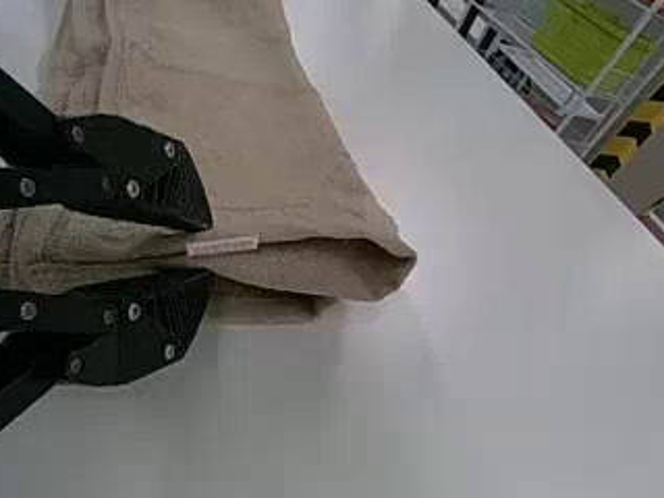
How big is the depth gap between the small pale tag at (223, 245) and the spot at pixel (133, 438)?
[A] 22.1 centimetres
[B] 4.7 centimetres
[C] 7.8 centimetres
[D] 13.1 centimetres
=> B
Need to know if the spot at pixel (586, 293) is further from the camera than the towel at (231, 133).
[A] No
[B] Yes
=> B
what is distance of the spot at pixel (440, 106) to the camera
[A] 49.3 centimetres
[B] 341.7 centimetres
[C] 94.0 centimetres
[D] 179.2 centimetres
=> A
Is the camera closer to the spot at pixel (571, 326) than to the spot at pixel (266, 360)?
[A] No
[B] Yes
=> A
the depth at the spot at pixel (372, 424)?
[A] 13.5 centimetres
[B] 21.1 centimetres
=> B
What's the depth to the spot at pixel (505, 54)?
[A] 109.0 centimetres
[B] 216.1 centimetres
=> B
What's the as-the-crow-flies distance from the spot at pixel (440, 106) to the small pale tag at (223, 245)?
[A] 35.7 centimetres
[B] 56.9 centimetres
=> A
